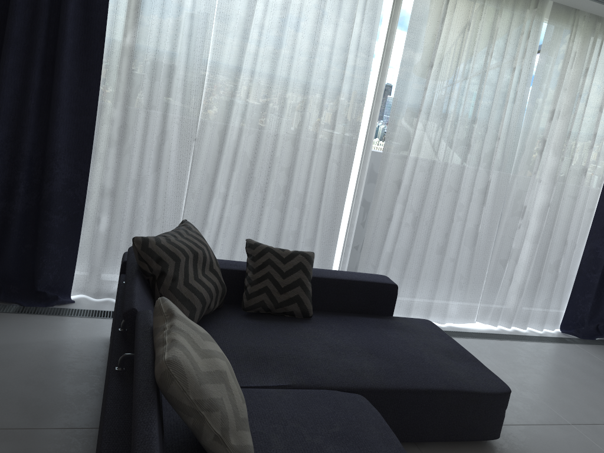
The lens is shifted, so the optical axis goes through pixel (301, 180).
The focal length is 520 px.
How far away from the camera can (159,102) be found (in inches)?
128

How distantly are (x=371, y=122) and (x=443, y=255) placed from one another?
115cm

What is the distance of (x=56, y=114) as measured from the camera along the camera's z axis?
2992 millimetres

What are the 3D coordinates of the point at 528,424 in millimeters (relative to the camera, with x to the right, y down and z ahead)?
(1230, 1326, 2826)

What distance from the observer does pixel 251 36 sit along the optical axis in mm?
3368

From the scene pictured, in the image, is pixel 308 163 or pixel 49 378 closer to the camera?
pixel 49 378

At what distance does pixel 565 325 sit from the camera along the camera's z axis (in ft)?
14.7

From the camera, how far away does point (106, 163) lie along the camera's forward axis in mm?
3244

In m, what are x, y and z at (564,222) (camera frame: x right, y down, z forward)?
(2.15, 0.34, 4.26)

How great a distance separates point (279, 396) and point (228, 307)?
2.88 ft

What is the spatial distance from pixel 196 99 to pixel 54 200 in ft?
3.40

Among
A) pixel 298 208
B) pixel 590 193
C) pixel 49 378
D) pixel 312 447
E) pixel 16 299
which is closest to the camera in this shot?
pixel 312 447

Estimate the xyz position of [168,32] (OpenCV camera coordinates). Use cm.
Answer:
(-82, -91, 320)

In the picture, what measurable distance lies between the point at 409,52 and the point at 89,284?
263 centimetres

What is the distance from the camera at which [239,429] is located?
155 centimetres

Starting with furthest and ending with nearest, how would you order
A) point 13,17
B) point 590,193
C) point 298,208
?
point 590,193, point 298,208, point 13,17

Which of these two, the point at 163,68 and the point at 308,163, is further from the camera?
the point at 308,163

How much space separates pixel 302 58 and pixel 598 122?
2458 millimetres

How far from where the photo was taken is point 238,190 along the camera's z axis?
3504mm

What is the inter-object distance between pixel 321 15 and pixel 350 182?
47.0 inches

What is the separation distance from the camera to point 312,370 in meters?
2.29

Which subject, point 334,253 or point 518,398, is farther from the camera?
point 334,253

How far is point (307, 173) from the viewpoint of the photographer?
3.59 metres
